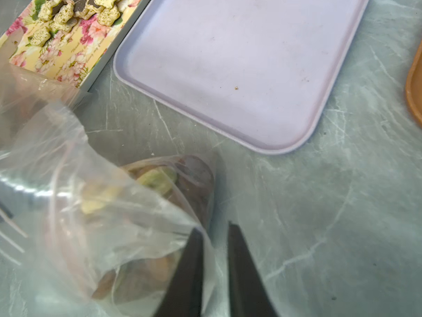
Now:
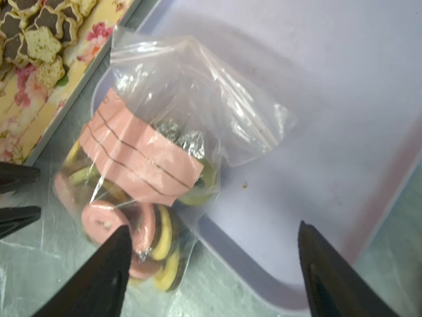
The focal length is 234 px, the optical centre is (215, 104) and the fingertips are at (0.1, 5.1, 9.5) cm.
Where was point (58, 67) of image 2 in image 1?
[115, 10]
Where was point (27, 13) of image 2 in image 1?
out of view
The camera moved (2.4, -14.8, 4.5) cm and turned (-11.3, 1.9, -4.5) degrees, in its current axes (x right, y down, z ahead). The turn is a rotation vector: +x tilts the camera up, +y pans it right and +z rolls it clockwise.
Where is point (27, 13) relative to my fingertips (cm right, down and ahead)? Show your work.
Same point in image 1: out of view, so can't triangulate
Depth ~ 23.2 cm
Right of the camera ~ -18.7 cm
Down from the camera ~ -8.4 cm
Offset = (right, down, depth) - fingertips = (-18.7, -8.4, 23.2) - (0.1, 5.1, 9.5) = (-18.8, -13.5, 13.7) cm
Would closing now pinch that exact spot? no
